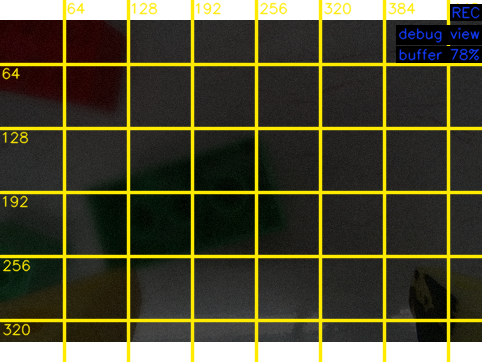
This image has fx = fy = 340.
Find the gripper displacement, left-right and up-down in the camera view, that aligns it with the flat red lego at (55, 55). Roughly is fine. Left 3in, up 2in
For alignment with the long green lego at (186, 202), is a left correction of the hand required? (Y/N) Y
